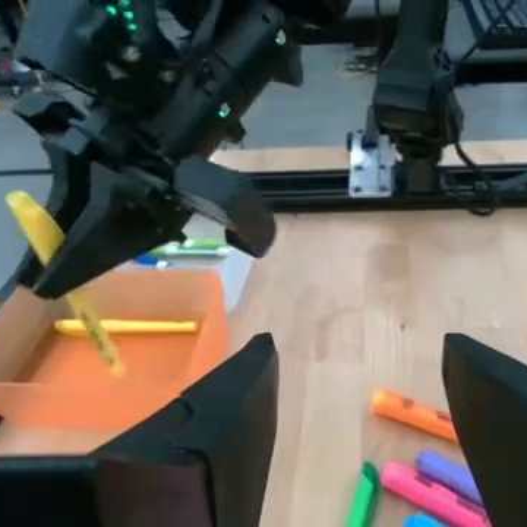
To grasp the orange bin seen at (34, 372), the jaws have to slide left.
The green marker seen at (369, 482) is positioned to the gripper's right.
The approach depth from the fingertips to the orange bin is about 10.4 inches.
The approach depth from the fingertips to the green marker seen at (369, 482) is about 6.1 inches.
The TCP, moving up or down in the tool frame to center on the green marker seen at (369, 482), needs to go 7.5 inches down.
